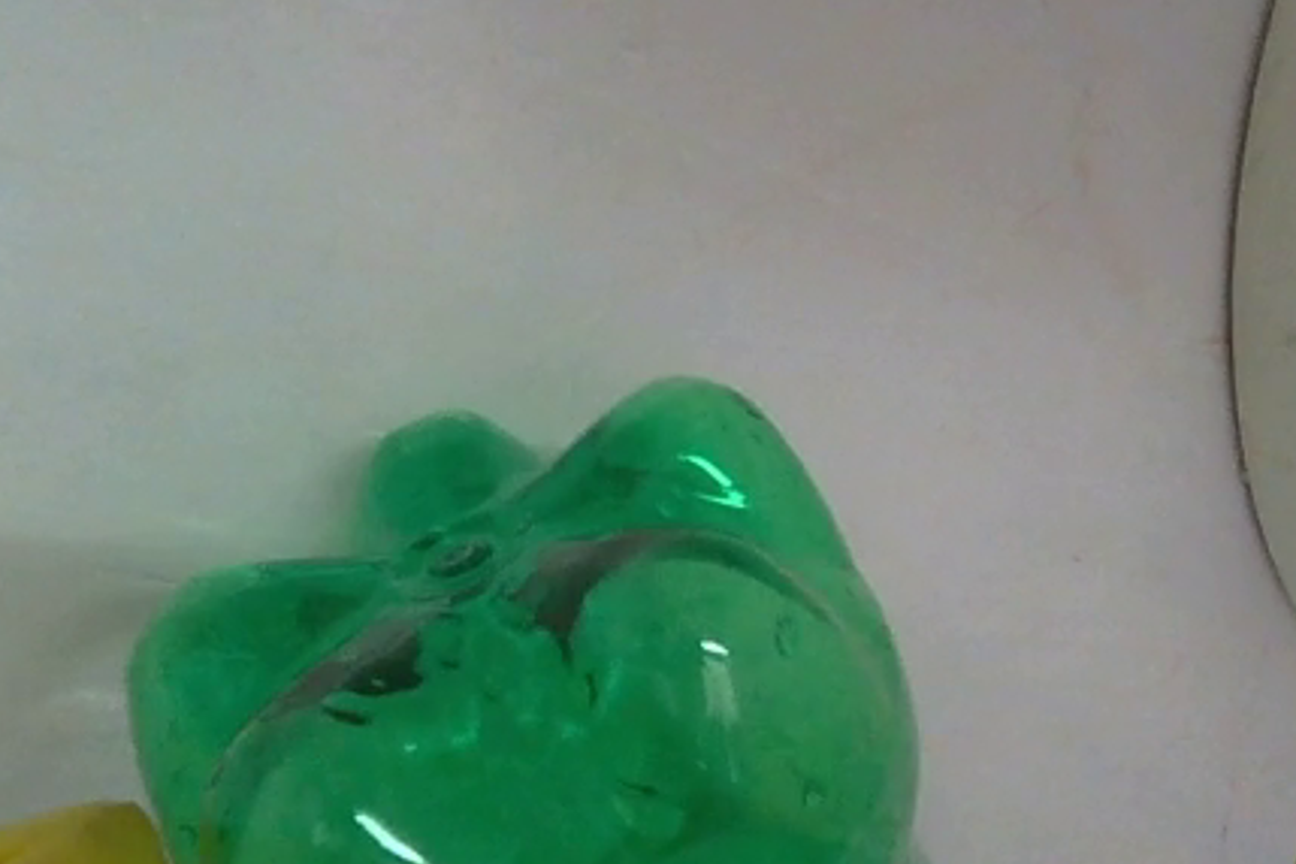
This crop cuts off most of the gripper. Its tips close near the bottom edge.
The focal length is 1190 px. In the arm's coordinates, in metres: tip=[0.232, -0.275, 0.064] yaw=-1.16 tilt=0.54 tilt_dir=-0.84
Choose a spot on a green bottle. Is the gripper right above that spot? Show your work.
Green bottle: at (539, 783)
Spot straight below the gripper: (728, 860)
Offset right in the image ≈ -0.016 m
Offset up in the image ≈ 0.013 m
Image right, in the arm's axes = (cos(yaw), sin(yaw)) = (cos(-1.16), sin(-1.16)) = (0.399, -0.917)
Image up, in the arm's axes = (-sin(yaw), cos(yaw)) = (0.917, 0.399)
Move = offset right * image right + offset up * image up = -0.016 * (0.399, -0.917) + 0.013 * (0.917, 0.399) = (0.006, 0.020) m
New position = tip + move = (0.232, -0.275) + (0.006, 0.020) = (0.238, -0.255) m
Distance to move = sqrt(0.006^2 + 0.020^2) = 0.021 m
Lined up (within 0.02 m)? 0.021 >= 0.02, so no
